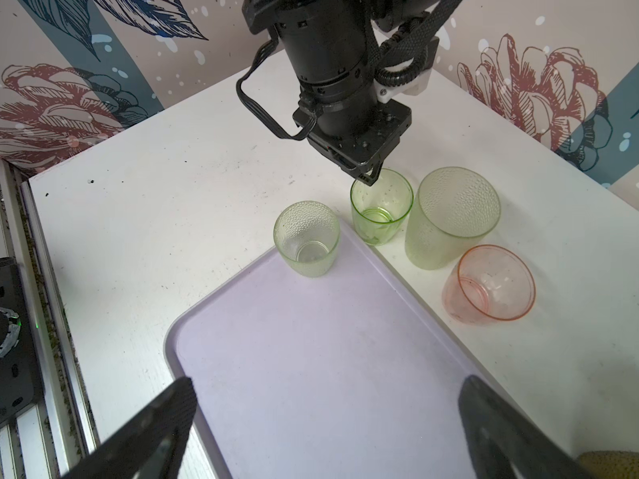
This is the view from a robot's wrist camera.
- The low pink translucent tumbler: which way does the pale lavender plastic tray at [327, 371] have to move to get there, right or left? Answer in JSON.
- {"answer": "right"}
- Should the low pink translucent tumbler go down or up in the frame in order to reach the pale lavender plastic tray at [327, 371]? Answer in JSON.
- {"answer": "down"}
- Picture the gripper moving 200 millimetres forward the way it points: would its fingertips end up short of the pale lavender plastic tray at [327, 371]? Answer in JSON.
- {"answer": false}
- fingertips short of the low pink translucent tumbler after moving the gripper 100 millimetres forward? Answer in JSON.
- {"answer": true}
